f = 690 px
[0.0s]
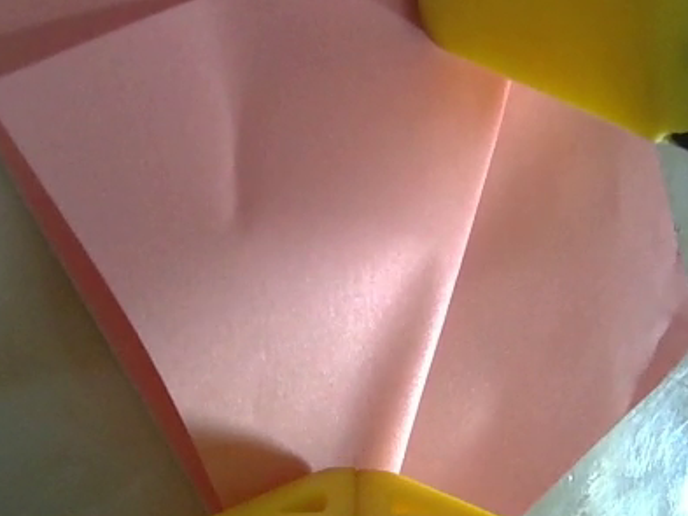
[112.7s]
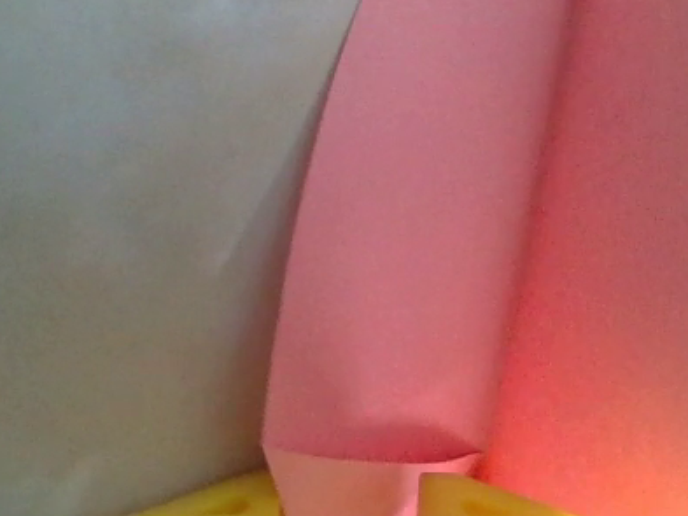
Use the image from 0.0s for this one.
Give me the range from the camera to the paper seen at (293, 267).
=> Around 9 cm
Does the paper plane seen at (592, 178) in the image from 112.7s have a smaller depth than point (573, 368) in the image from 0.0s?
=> Yes
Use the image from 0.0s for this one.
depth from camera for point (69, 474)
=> Around 8 cm
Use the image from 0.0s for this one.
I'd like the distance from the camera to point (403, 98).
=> Around 9 cm
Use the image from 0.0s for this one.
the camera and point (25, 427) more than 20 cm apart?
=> No
